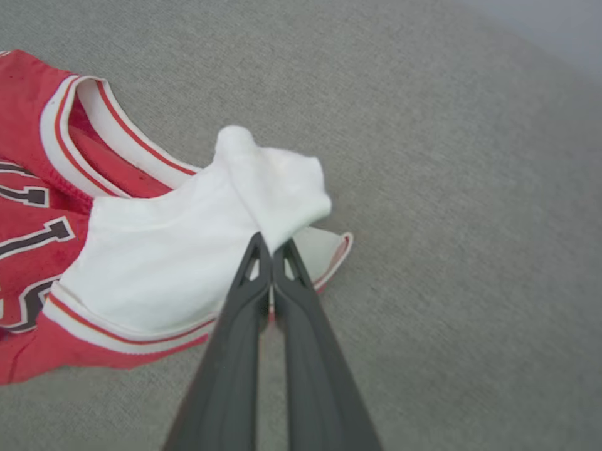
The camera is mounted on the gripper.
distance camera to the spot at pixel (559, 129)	22.1 cm
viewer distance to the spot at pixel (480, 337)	17.7 cm
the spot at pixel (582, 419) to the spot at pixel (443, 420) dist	7.9 cm
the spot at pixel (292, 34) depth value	22.0 cm
